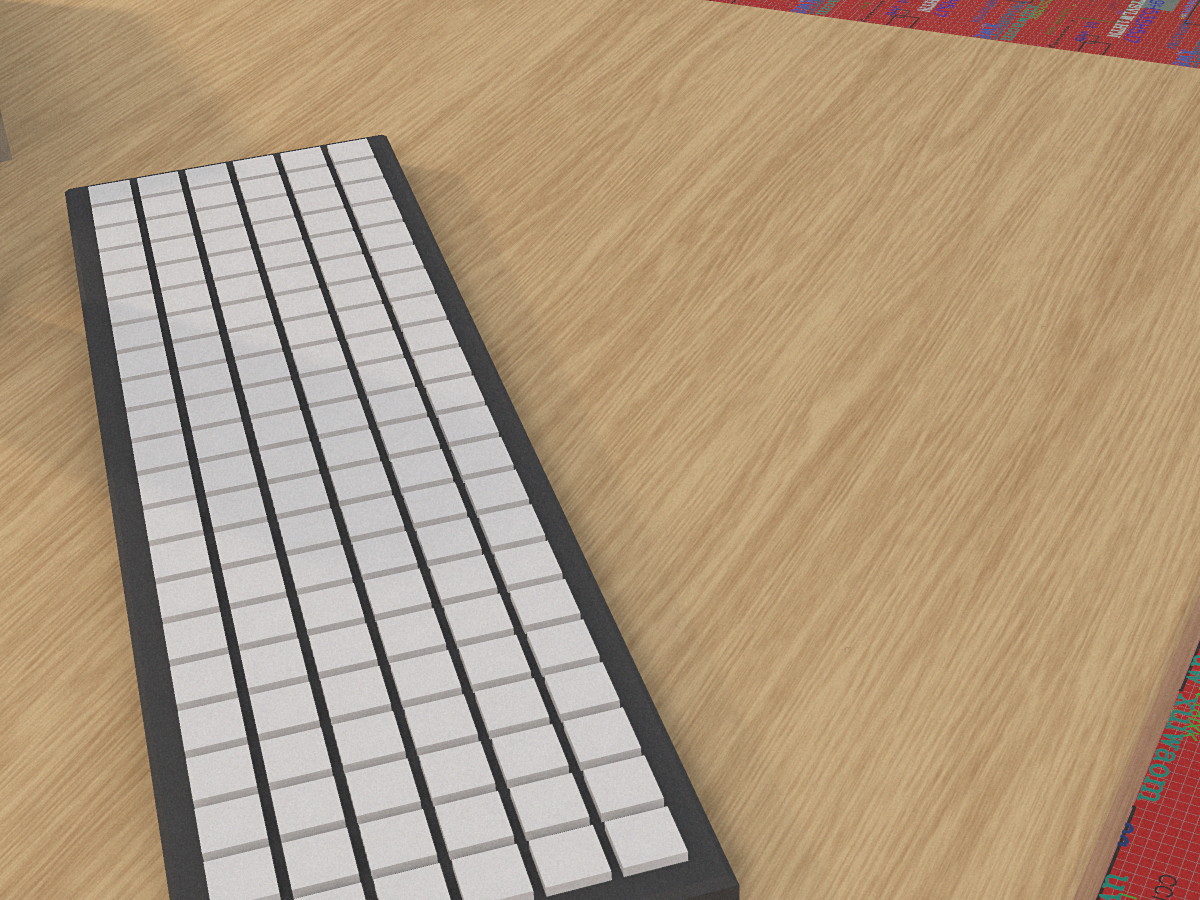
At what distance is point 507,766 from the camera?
0.504 m

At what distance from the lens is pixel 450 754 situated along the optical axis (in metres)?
0.509

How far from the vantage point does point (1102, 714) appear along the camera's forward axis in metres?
0.533

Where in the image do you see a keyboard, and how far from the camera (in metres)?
(355,562), 0.583 metres

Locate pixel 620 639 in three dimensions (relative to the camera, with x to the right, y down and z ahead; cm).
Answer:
(0.6, 5.2, 54.9)

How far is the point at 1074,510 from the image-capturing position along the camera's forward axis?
0.607 m

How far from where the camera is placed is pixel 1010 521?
0.604 m

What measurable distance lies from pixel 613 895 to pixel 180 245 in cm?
36.2

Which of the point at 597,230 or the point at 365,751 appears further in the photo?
the point at 597,230

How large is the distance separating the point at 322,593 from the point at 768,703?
0.423 ft

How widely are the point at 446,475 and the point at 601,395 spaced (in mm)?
83

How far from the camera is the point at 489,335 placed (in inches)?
27.96

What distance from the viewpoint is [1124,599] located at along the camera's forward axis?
571mm

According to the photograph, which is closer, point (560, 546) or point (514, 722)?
point (514, 722)

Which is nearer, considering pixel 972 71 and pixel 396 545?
pixel 396 545

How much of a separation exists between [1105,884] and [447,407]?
2.965 feet

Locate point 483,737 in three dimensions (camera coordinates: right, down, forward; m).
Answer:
(-0.030, 0.074, 0.518)

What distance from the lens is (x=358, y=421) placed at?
638 mm
